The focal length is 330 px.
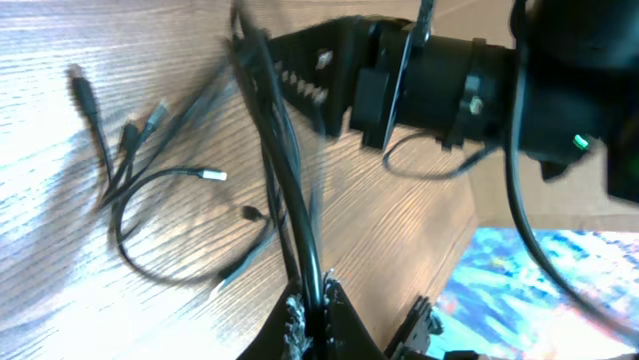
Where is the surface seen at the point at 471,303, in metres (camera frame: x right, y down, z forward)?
(0.524, 0.425, 1.116)

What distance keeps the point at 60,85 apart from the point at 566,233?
1.066 meters

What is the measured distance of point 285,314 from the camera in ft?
0.229

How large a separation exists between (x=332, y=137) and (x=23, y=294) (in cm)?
25.5

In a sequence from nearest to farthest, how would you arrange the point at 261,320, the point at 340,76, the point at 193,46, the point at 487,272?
the point at 340,76 < the point at 193,46 < the point at 261,320 < the point at 487,272

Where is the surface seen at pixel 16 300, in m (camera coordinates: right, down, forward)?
(-0.220, 0.087, 0.233)

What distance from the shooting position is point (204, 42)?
0.355 m

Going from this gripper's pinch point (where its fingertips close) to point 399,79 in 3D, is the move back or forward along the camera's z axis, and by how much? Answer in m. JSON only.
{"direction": "forward", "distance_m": 0.065}

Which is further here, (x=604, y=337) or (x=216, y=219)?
(x=604, y=337)

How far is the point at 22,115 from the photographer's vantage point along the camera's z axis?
0.795 ft

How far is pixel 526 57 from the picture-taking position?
0.161 meters

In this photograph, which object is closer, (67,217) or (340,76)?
(340,76)

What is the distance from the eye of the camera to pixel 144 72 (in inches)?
12.12

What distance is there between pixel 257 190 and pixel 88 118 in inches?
7.18

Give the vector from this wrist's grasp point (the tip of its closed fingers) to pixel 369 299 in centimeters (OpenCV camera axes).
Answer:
(8.4, 16.5, 44.7)

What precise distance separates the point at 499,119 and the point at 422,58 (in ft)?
0.171

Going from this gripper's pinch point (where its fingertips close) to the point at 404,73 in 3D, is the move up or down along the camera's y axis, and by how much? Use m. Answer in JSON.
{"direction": "up", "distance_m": 0.091}

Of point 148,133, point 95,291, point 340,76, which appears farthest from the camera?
point 148,133

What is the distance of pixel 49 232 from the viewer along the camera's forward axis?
0.817 feet

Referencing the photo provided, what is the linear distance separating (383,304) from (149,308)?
0.397m

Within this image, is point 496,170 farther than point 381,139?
Yes

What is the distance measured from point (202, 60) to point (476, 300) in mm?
1138

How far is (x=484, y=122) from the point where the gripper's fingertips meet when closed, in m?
0.134

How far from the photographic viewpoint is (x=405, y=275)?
63.1 cm

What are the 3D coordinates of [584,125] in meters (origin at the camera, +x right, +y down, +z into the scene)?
(0.132, -0.028, 0.160)

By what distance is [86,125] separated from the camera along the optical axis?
10.67 inches

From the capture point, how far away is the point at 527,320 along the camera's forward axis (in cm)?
101.6
